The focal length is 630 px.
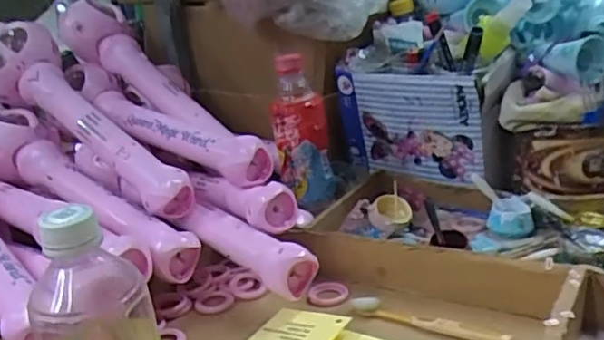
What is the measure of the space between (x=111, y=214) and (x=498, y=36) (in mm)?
451

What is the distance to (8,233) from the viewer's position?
0.613 m

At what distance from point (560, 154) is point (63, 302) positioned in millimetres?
532

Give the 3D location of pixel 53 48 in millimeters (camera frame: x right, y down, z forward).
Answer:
(-291, -142, 727)

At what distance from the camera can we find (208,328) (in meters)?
0.561

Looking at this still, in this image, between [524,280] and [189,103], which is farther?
[189,103]

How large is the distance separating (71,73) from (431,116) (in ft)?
1.448

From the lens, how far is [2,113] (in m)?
0.720

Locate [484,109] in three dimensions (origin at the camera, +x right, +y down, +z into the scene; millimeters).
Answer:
(197, -65, 681)

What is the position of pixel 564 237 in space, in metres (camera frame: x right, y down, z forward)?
(0.255, 0.065, 0.616)

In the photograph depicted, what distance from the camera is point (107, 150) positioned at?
64.3 centimetres

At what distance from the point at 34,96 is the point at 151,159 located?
18.0 cm

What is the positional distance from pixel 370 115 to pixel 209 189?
0.219 meters

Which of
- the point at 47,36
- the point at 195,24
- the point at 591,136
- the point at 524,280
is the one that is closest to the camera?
the point at 524,280

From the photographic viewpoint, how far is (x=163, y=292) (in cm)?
59.6

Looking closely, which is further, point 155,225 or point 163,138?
point 163,138

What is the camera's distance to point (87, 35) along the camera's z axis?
2.541ft

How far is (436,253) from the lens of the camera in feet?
1.857

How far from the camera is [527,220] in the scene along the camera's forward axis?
2.196 feet

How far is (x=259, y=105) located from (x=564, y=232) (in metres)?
0.415

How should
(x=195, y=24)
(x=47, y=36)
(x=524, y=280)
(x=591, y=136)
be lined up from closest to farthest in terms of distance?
(x=524, y=280), (x=591, y=136), (x=47, y=36), (x=195, y=24)

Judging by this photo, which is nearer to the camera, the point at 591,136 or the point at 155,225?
the point at 155,225

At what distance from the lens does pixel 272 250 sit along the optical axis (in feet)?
1.804
